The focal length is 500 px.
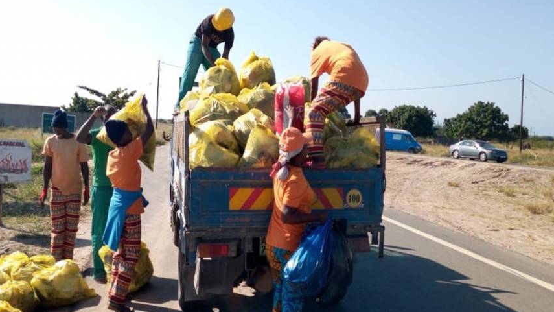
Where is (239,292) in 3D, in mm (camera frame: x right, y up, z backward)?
(-424, -1540, -5609)

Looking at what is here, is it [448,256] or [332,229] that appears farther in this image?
[448,256]

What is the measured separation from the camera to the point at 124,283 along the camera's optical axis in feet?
16.0

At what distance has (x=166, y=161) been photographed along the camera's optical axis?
24.1m

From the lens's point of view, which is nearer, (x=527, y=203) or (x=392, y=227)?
(x=392, y=227)

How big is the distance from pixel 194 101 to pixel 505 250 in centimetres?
583

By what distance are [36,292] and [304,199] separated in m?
2.90

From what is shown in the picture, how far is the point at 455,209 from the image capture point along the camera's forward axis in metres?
13.6

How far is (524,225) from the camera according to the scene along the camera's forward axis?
36.9ft

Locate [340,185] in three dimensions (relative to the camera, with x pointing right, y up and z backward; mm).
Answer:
(568, -261, -4467)

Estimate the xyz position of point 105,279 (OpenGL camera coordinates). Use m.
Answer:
(-2.03, -1.46, -5.88)

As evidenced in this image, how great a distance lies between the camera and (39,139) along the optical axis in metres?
24.4

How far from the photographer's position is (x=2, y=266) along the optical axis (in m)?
5.05

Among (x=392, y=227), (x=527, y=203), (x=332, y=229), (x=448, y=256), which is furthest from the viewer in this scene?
(x=527, y=203)

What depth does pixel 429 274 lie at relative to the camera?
21.3 ft

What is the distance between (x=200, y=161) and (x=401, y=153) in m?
33.9

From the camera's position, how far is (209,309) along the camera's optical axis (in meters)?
5.07

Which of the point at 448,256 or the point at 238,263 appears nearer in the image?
the point at 238,263

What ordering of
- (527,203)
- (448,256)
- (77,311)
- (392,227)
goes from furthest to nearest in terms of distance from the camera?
(527,203), (392,227), (448,256), (77,311)

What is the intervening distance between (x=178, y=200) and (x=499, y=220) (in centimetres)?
916

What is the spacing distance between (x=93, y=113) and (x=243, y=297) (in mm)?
2639

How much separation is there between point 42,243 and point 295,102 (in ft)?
15.6

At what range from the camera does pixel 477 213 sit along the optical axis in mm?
12890
